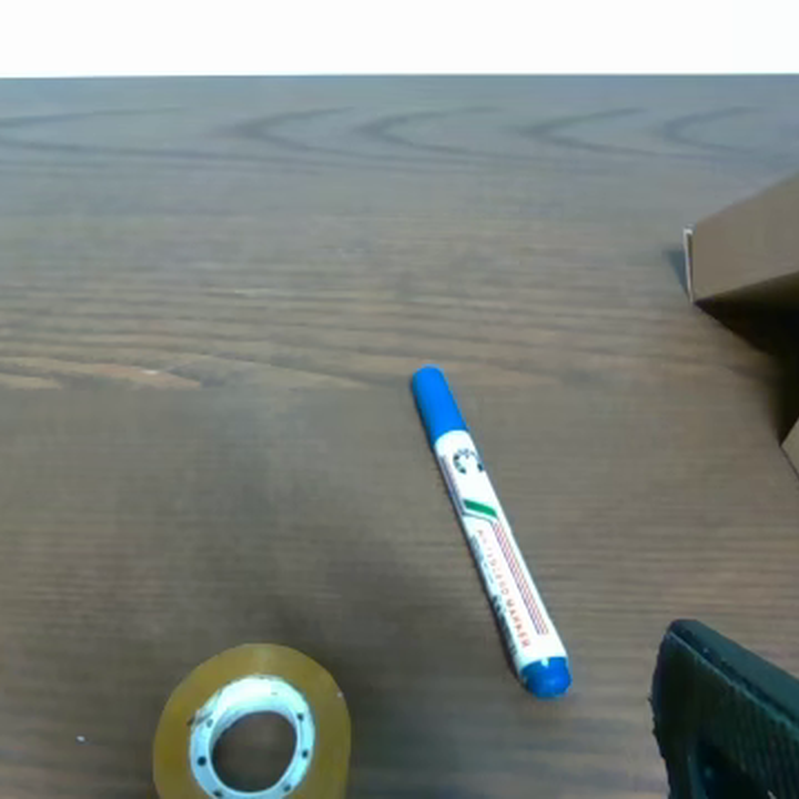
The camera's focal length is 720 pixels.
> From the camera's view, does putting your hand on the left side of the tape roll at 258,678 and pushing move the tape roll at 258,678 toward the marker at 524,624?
Yes.
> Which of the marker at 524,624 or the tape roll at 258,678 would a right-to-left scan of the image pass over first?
The marker.
